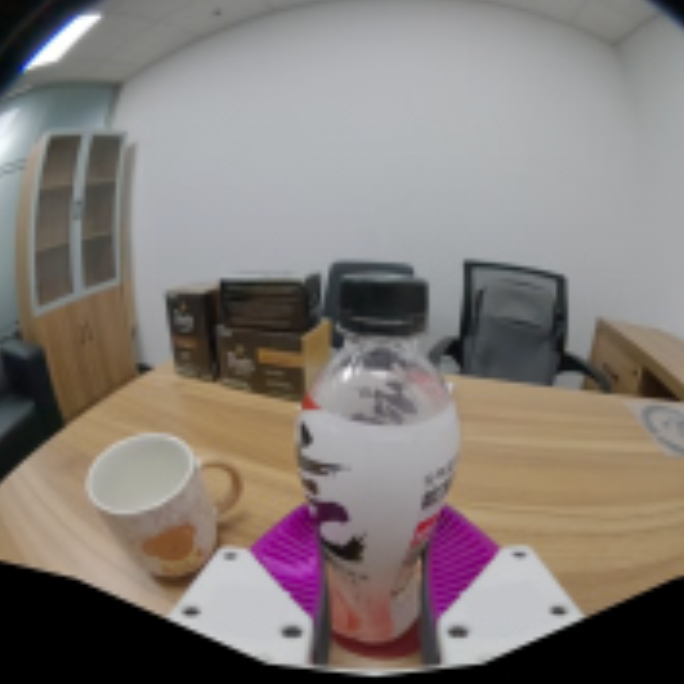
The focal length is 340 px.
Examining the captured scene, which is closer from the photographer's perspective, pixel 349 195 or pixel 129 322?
pixel 349 195

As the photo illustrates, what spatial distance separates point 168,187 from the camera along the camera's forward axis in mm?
1820

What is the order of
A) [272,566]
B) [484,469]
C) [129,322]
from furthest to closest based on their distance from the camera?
[129,322] → [484,469] → [272,566]

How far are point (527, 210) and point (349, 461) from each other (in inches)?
64.28

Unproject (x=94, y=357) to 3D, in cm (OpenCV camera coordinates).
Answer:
(-168.1, 5.9, 180.8)

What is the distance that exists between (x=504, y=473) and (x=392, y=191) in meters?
1.46

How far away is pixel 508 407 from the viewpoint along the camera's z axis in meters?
0.44

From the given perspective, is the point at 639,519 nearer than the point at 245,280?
Yes

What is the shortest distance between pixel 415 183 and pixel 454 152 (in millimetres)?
248

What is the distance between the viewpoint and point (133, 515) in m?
0.15

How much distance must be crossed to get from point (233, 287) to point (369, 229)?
124.9cm

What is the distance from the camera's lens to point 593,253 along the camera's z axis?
1.26 m

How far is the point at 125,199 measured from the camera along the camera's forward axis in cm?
186.2

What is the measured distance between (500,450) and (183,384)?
18.87 inches

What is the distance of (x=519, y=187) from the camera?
1.30 metres

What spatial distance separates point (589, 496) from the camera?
0.819ft

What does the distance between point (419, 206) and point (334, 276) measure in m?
0.53

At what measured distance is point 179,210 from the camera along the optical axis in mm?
1843

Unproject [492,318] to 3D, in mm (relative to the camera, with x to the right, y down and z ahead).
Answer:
(495, -84, 1042)

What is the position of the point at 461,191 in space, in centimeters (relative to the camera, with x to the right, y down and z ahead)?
(53.5, -71.3, 139.0)

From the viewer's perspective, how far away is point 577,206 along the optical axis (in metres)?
1.22

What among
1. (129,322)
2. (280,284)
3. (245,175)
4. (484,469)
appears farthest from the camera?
(129,322)

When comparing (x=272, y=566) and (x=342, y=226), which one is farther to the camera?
(x=342, y=226)
